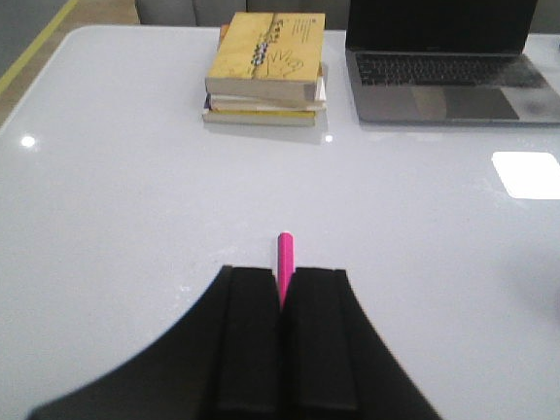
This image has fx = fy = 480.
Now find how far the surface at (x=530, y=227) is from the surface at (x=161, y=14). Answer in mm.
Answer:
808 millimeters
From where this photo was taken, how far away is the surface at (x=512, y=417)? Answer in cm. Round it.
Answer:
38 centimeters
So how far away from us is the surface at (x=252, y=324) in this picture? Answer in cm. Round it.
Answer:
9 centimeters
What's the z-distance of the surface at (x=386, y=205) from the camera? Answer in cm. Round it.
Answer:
54 centimeters
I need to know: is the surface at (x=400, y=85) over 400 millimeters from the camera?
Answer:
Yes
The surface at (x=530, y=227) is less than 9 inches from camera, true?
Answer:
No
